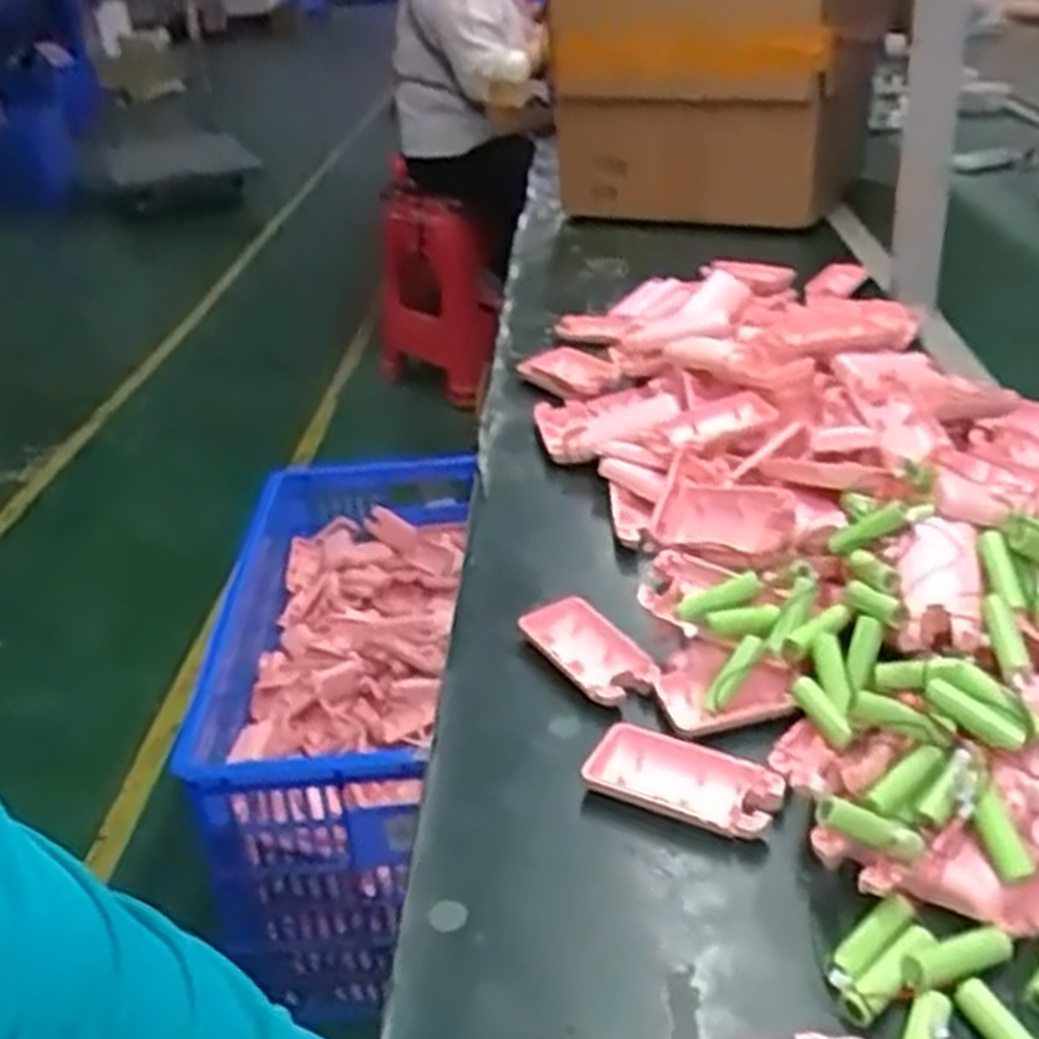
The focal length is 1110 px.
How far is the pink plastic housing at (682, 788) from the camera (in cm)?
56.5
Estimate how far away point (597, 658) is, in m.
0.655
